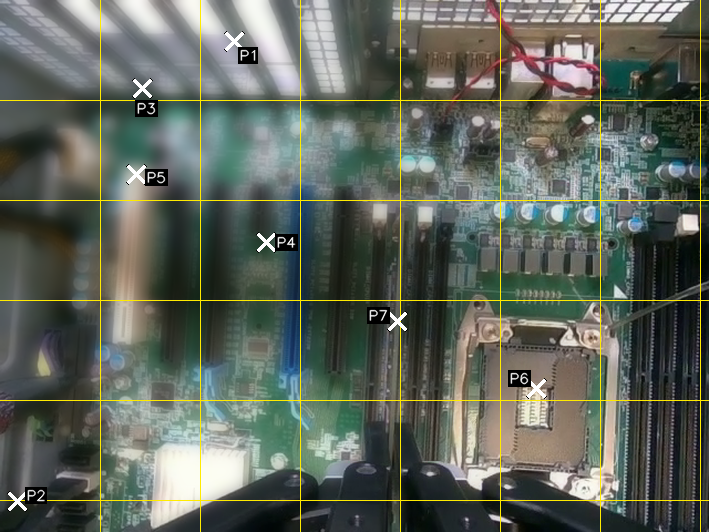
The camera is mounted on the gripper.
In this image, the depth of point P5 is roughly 20.9 centimeters.
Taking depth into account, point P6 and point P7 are 7.4 centimeters apart.
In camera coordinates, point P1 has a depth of 16.7 centimeters.
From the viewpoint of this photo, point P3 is 21.1 centimeters away.
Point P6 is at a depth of 20.8 centimeters.
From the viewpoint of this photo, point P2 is 20.7 centimeters away.
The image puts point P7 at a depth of 20.9 centimeters.
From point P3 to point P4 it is 9.6 centimeters.
